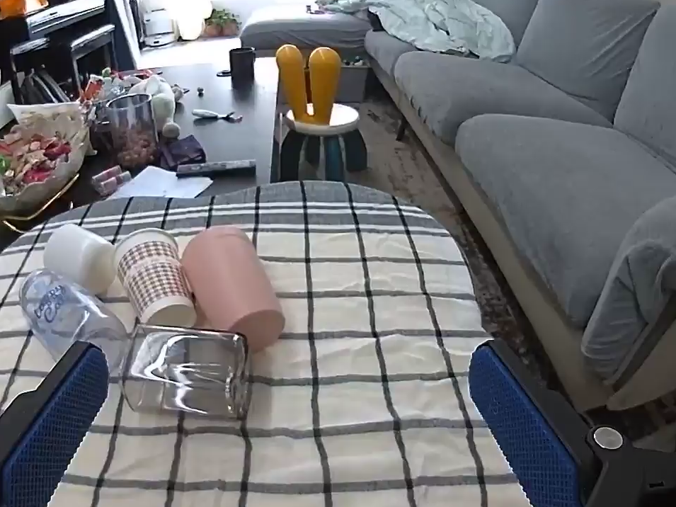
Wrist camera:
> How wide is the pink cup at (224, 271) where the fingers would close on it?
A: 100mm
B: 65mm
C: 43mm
B
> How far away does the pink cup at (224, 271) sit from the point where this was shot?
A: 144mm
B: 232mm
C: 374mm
C
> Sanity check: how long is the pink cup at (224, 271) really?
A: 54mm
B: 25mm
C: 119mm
C
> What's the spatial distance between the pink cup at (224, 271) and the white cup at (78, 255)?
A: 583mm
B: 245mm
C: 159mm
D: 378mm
C
